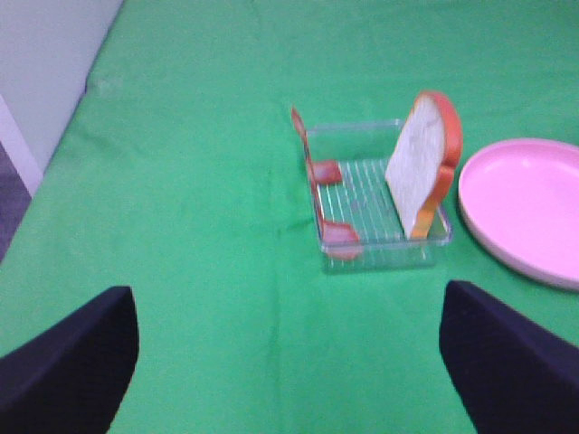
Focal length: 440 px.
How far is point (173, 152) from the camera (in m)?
0.608
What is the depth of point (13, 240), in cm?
50.2
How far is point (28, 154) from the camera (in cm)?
55.8
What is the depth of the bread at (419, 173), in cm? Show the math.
Real span: about 14.1 cm
Opposite edges: (400, 220), (449, 101)
Apparent span = sqrt((449 - 400)^2 + (220 - 101)^2) = 129 px
Distance = focal length * real span / apparent span = 440 * 14.1 / 129 = 48.1 cm
